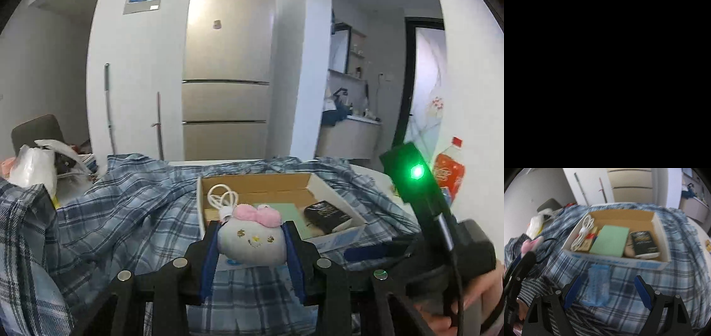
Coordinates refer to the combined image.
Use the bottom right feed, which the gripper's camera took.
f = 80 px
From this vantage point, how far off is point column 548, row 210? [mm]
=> ~370 millimetres
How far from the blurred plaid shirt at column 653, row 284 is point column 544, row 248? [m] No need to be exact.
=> ~0.38 metres
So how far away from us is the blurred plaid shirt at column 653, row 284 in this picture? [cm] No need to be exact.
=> ~13 centimetres
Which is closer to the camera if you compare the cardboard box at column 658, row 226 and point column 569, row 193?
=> The cardboard box at column 658, row 226
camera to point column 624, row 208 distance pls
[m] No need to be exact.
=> ~0.31 metres
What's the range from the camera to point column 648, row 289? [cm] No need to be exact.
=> ~7 centimetres
